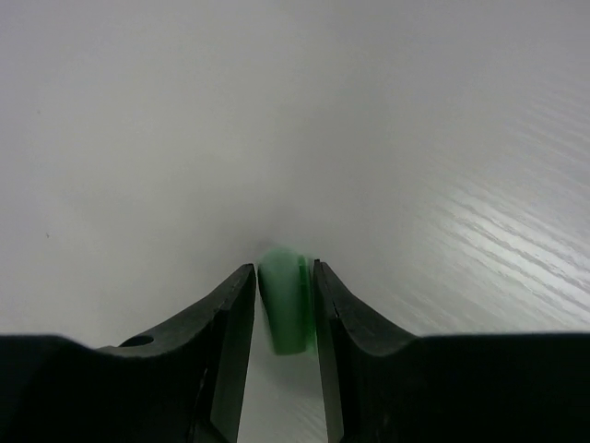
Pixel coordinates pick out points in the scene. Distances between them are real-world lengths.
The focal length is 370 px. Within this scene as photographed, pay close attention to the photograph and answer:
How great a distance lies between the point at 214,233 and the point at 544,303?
131 millimetres

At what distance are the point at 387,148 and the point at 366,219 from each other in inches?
1.17

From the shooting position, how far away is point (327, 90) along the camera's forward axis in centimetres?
15.2

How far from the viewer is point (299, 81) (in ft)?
0.51

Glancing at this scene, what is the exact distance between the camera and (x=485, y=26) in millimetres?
141

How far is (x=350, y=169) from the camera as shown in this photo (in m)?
0.15

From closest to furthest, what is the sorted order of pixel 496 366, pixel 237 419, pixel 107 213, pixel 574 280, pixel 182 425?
pixel 496 366 < pixel 182 425 < pixel 237 419 < pixel 574 280 < pixel 107 213

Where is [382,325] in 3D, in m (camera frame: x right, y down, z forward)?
(0.020, 0.023, 0.084)

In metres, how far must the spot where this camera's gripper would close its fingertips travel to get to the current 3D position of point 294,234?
0.01

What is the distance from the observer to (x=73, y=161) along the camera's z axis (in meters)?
0.18

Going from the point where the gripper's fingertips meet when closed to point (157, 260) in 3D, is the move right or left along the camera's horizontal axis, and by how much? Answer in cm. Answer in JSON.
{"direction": "left", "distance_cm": 5.7}

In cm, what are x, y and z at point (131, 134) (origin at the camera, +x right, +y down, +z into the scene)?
(-7.8, -4.2, 17.0)

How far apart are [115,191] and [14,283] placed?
0.234 ft

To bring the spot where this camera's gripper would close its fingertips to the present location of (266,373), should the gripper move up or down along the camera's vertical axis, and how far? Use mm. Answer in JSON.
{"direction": "down", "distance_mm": 42}

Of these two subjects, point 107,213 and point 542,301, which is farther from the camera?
point 107,213

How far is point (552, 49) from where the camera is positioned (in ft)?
0.45

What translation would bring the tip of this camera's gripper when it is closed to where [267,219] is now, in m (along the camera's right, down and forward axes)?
(-0.007, -0.021, 0.004)

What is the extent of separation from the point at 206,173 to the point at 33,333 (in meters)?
0.11

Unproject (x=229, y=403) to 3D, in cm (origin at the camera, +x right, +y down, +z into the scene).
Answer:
(-1.7, 4.6, 9.3)

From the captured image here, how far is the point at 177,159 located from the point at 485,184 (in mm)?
129

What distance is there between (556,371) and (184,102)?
0.17 meters

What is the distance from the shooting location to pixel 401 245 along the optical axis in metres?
0.14

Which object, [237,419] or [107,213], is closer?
[237,419]

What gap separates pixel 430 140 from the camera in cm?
14.3

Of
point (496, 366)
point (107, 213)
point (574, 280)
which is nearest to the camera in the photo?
point (496, 366)

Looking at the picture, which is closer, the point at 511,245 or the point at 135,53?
the point at 511,245

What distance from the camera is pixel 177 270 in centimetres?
16.1
